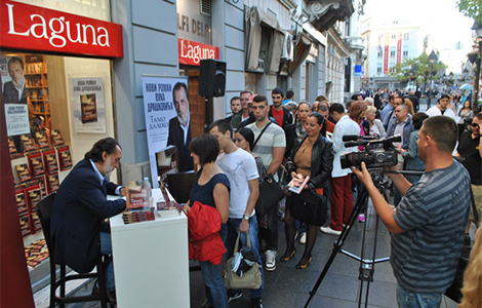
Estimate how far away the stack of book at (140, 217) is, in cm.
266.8
